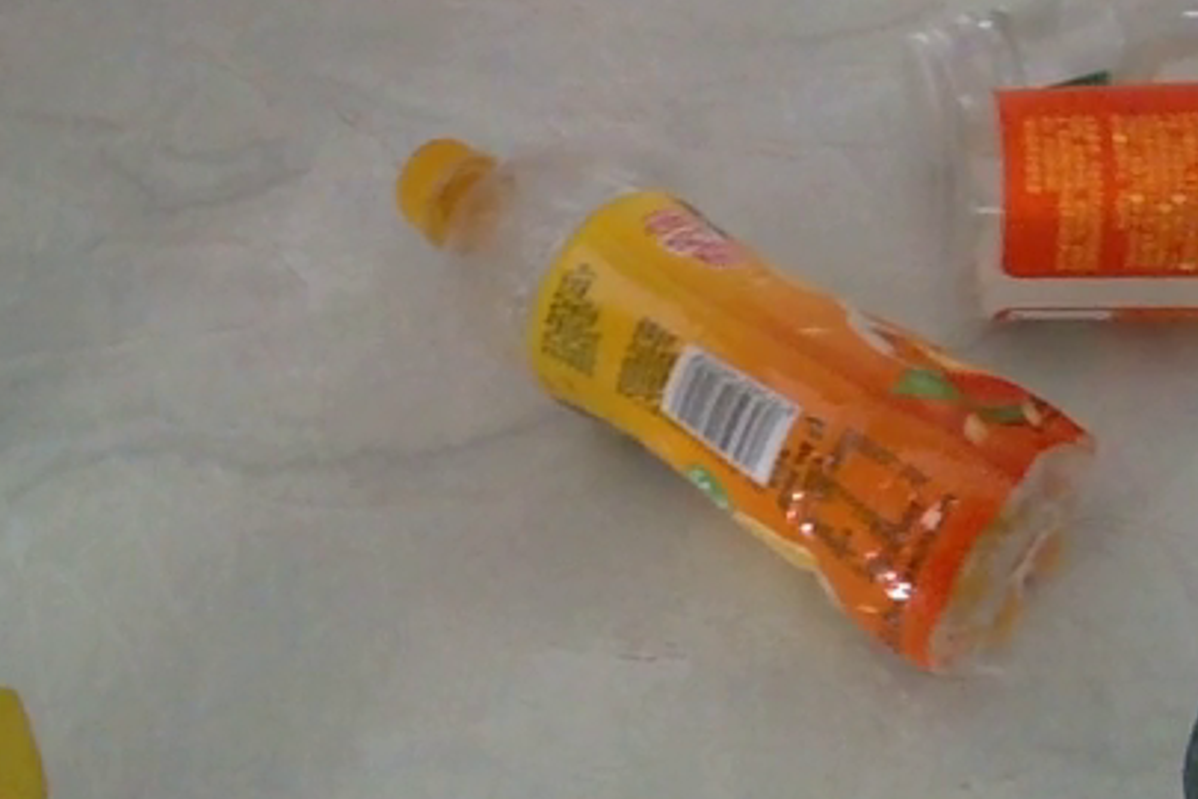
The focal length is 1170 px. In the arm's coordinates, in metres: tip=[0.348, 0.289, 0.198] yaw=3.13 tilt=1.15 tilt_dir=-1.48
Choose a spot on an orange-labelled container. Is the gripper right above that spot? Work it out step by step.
Orange-labelled container: pixel (1166, 196)
Where the gripper would land: below the image
Gap right in the image ≈ 0.101 m
Gap up in the image ≈ 0.151 m
Image right, in the arm's axes = (cos(yaw), sin(yaw)) = (cos(3.13), sin(3.13)) = (-1.000, 0.012)
Image up, in the arm's axes = (-sin(yaw), cos(yaw)) = (-0.012, -1.000)
Move = gap right × image right + gap up × image up = 0.101 × (-1.000, 0.012) + 0.151 × (-0.012, -1.000) = (-0.103, -0.150) m
New position = tip + move = (0.348, 0.289) + (-0.103, -0.150) = (0.245, 0.139) m
Length of the move = √((-0.103)² + (-0.150)²) = 0.182 m
Lined up (within 0.02 m)? 0.182 ≥ 0.02, so no
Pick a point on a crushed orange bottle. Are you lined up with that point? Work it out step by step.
Crushed orange bottle: pixel (803, 433)
Where the gripper would land: below the image
Gap right in the image ≈ 0.014 m
Gap up in the image ≈ 0.102 m
Image right, in the arm's axes = (cos(yaw), sin(yaw)) = (cos(3.13), sin(3.13)) = (-1.000, 0.012)
Image up, in the arm's axes = (-sin(yaw), cos(yaw)) = (-0.012, -1.000)
Move = gap right × image right + gap up × image up = 0.014 × (-1.000, 0.012) + 0.102 × (-0.012, -1.000) = (-0.015, -0.102) m
New position = tip + move = (0.348, 0.289) + (-0.015, -0.102) = (0.333, 0.187) m
Length of the move = √((-0.015)² + (-0.102)²) = 0.103 m
Lined up (within 0.02 m)? 0.103 ≥ 0.02, so no
